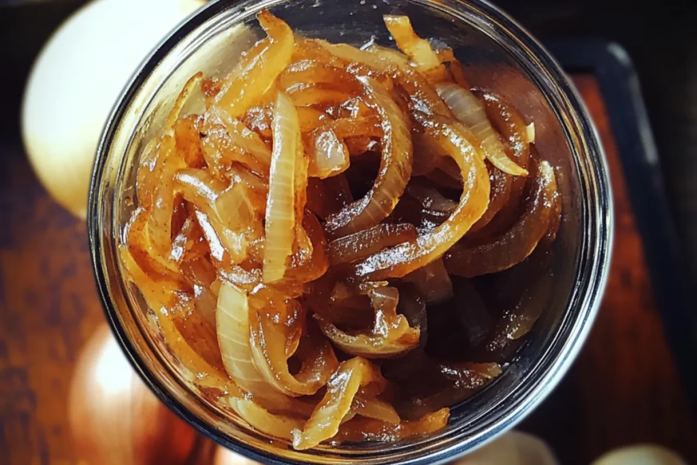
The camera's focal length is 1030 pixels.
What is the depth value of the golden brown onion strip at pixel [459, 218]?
About 7.7 inches
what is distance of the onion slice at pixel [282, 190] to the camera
About 7.6 inches
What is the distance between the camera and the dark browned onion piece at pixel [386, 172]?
About 7.7 inches
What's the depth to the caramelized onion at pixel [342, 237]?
About 7.9 inches
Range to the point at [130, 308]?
About 8.8 inches
